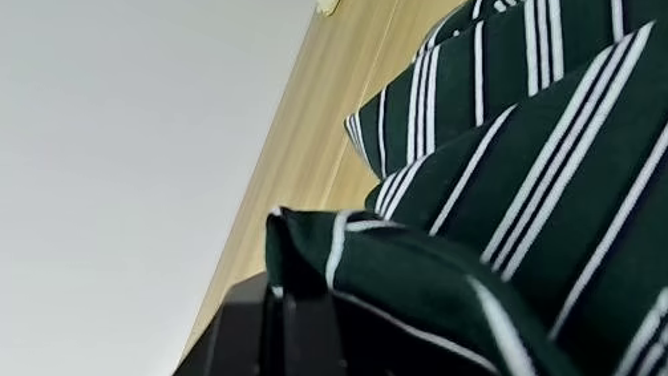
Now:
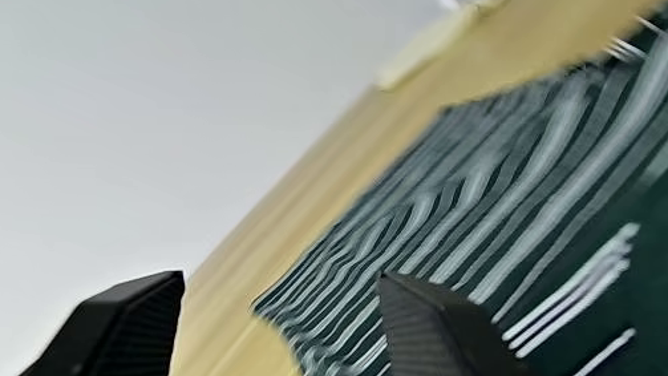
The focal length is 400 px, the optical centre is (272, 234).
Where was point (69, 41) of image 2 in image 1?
out of view
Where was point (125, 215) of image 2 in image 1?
[128, 258]
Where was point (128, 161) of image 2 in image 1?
[107, 204]
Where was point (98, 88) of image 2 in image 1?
[45, 144]
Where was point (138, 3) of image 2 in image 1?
[45, 39]
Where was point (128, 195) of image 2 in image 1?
[122, 238]
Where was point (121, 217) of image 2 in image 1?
[125, 261]
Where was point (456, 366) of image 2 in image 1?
on the gripper
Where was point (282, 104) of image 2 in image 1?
[235, 78]
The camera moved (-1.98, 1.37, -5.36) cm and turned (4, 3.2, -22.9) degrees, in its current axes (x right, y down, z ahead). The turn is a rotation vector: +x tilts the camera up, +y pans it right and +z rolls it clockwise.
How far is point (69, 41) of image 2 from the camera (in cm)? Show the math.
Same point in image 1: out of view, so can't triangulate
Depth ≈ 61.5 cm
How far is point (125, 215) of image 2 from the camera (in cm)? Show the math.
Same point in image 1: (128, 258)
Lens distortion: small
With the camera's turn undone = (128, 258) rotated by (-4, -3.2, 22.9) degrees = (99, 222)
Shift in x = 99 − 125 = -26 px
Pixels from centre = 99 − 272 = -173 px
Depth = (focal length × move right − pixels from centre × move ahead) ÷ shift = (400 × (-1.98) − (-173) × (-5.36)) ÷ (-26) = (-792 − 927.28) ÷ (-26) = -1719.28 ÷ (-26) = 66.1 cm
